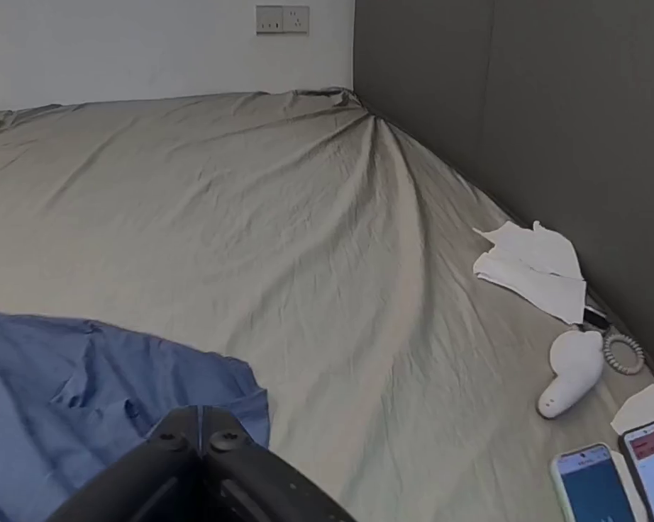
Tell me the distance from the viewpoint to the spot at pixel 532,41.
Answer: Approximately 51.5 cm
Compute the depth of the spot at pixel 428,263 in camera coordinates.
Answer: Approximately 52.4 cm
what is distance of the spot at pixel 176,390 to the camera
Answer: Approximately 31.5 cm
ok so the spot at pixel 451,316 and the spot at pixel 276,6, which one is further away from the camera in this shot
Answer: The spot at pixel 276,6
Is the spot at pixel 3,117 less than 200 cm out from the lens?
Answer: Yes
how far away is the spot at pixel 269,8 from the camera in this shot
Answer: Approximately 112.5 cm
